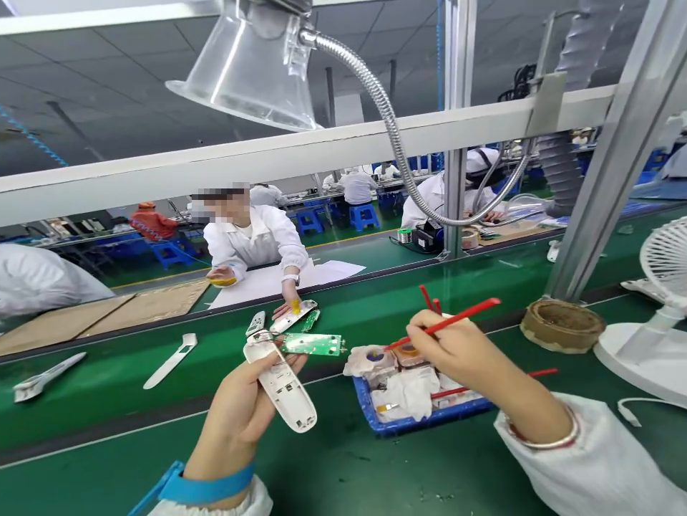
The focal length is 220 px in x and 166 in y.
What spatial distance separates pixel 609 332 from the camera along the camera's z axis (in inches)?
15.11

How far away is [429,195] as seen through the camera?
121.4 centimetres

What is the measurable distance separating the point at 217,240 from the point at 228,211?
0.187m

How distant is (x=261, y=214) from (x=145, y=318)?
0.631 m

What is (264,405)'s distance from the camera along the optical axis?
243 mm

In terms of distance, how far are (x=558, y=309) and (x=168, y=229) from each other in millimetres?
4408

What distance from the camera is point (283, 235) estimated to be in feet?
2.926

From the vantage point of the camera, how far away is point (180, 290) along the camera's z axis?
93.4 cm

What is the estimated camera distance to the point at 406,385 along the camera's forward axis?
1.077ft

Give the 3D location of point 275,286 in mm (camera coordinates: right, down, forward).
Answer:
(-248, 139, 820)

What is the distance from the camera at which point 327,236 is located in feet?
15.885

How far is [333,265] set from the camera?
35.49 inches

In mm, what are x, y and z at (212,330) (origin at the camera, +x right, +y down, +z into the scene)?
(-373, 272, 636)

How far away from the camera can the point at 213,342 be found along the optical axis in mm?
588

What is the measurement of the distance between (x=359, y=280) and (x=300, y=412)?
1.807 feet

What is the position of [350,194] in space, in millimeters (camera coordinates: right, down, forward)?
(129, -1448, 3789)

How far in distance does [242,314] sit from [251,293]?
0.397ft
